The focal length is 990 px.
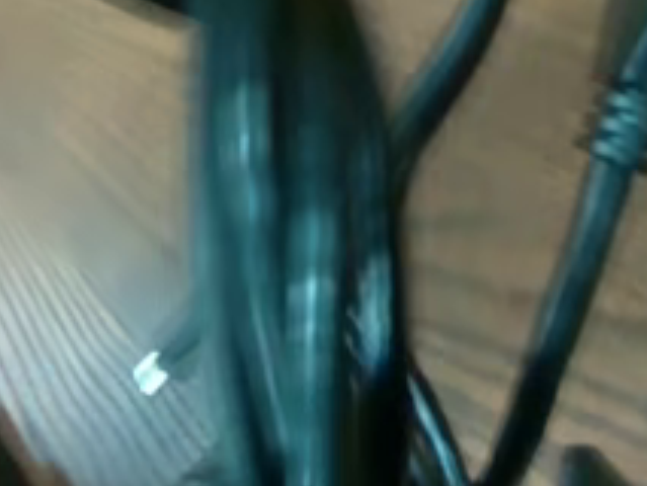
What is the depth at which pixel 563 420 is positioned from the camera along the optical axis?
0.269 metres

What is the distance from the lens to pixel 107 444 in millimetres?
425

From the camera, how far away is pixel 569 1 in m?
0.302

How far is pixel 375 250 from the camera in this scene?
89 mm

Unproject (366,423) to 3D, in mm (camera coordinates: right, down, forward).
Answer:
(4, 15, 87)

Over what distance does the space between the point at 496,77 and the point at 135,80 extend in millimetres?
232

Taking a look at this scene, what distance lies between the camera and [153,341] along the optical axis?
1.381 ft

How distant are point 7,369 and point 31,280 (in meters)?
0.043

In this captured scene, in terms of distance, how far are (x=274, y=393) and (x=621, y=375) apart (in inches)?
7.59

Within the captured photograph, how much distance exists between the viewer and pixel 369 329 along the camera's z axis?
8.8 cm

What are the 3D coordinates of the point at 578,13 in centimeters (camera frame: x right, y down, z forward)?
(8.1, -7.2, 29.8)

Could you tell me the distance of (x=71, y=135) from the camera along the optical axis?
1.739ft

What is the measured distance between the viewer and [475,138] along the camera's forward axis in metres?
0.318

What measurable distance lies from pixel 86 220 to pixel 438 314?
23.6cm

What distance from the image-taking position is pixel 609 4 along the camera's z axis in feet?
0.952

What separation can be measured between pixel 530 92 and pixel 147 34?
253mm

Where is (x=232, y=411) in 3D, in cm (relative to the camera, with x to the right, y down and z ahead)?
(-0.7, 1.4, 8.8)
